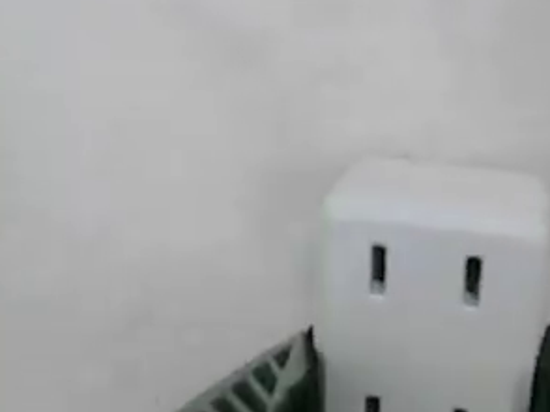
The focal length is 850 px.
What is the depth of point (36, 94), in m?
0.106
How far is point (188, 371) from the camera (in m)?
0.122
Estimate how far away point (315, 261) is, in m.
0.114
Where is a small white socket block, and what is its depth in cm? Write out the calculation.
Pixel: (431, 283)
Opposite edges: (316, 341), (534, 360)
Apparent span = √((534 − 316)² + (360 − 341)²) = 219 px
Physical span ≈ 2.9 cm
Depth = focal length × physical span / apparent span = 850 × 2.9 / 219 = 11.3 cm
